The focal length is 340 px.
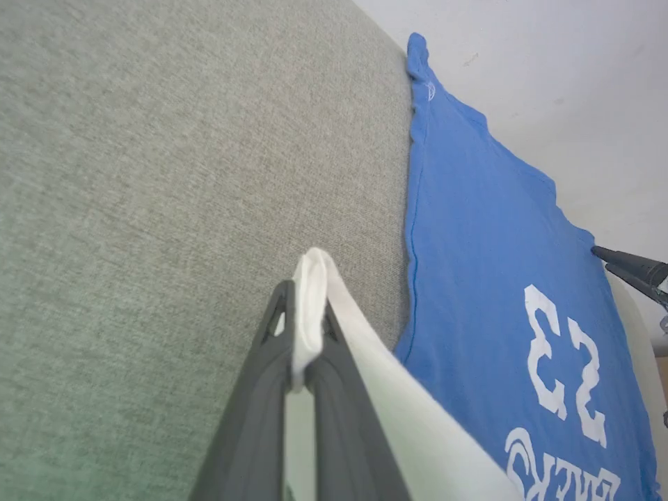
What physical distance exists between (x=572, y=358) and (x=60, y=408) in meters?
0.32

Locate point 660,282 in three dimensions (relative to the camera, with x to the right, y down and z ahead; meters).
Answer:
(0.325, 0.032, 0.351)

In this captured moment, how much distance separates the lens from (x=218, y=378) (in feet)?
0.36

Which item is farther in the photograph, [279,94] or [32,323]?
[279,94]

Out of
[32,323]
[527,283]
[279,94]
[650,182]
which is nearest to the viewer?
[32,323]

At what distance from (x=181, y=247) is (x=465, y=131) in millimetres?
245

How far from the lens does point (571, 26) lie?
37.9cm

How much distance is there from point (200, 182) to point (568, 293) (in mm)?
316

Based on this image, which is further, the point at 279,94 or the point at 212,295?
the point at 279,94

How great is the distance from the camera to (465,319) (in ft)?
0.63

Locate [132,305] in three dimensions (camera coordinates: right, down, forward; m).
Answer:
(-0.060, 0.016, 0.099)

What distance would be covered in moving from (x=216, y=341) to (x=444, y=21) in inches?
17.67

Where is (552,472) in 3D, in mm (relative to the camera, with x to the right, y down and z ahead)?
(127, 129, 205)

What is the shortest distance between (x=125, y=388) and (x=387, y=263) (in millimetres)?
119

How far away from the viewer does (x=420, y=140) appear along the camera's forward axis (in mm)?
228

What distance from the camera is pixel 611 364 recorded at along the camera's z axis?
0.33 m

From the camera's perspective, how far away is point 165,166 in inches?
4.57

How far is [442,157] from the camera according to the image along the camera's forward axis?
23.8 centimetres

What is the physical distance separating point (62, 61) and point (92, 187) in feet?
0.16

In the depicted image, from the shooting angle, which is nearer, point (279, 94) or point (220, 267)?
point (220, 267)

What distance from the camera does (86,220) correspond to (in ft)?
0.32

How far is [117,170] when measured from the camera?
0.349 ft

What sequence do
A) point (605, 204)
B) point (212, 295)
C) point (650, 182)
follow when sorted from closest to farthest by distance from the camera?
point (212, 295) < point (650, 182) < point (605, 204)
